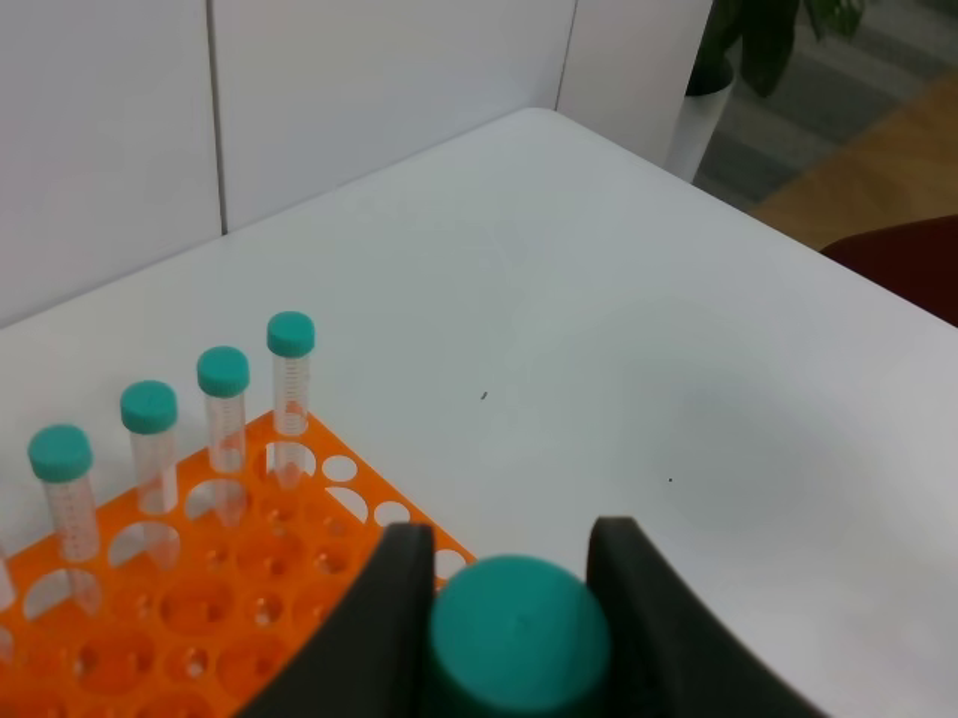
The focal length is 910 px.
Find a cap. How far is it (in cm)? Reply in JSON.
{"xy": [520, 630], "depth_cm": 10.3}
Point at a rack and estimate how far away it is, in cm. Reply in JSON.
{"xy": [196, 600], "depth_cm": 36.1}
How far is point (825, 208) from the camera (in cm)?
209.2
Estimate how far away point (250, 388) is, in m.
0.485
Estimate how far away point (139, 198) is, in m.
0.508
